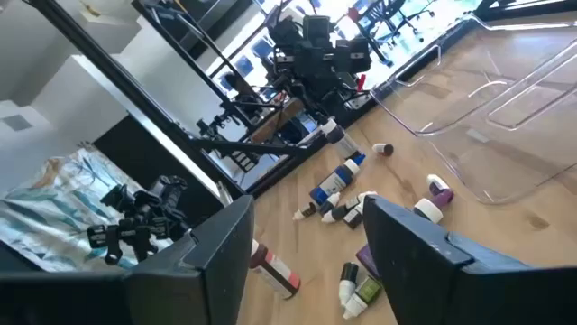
Cropping slivers off the image's upper edge, which object is lost sooner, the white cap @ x=425, y=206 or the bottle @ x=267, y=265?
the white cap
Shifting my gaze from the white cap @ x=425, y=206 to the bottle @ x=267, y=265 in this shot, do my eyes move right or left?
left
Turned a quarter turn counterclockwise, would the bottle @ x=267, y=265 sit above the white cap @ x=425, y=206 in the picture?
no
